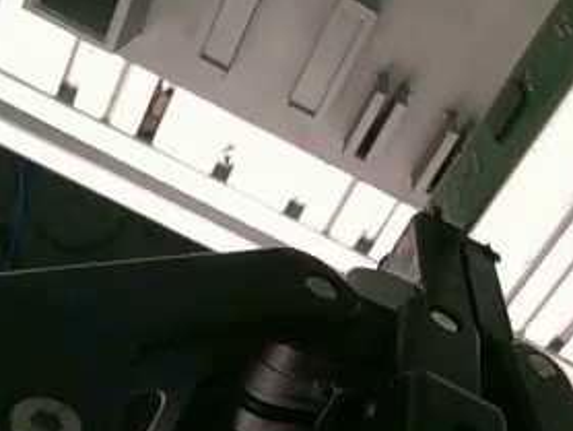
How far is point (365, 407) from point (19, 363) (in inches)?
2.00

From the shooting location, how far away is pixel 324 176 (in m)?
0.41

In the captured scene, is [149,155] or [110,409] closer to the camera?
[110,409]

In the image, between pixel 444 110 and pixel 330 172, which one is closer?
pixel 444 110

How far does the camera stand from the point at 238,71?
382mm

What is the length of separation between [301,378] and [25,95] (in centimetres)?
33.4

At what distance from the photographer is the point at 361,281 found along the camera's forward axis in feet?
0.45

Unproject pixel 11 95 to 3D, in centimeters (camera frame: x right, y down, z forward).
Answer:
(-12.8, -5.5, 41.3)

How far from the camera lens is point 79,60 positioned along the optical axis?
0.40 metres

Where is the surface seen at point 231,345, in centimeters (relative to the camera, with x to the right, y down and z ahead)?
(-0.7, 1.6, 10.3)

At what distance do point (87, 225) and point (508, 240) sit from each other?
3.488 feet

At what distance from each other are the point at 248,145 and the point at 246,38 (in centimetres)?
5.4

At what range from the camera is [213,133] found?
1.332 ft

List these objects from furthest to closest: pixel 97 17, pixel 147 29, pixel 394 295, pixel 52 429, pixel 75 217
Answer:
pixel 75 217, pixel 147 29, pixel 97 17, pixel 394 295, pixel 52 429

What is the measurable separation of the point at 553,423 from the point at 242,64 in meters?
0.29

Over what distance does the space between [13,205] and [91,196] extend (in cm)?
13.0

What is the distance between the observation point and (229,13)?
364mm

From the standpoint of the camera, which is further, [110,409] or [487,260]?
[487,260]

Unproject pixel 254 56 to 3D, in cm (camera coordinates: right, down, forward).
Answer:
(-1.3, -7.0, 37.8)

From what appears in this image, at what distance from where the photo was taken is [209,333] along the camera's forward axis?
99mm

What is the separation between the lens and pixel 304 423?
0.370ft

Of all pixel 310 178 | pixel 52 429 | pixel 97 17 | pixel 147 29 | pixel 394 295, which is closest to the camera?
pixel 52 429

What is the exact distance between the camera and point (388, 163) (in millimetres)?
390
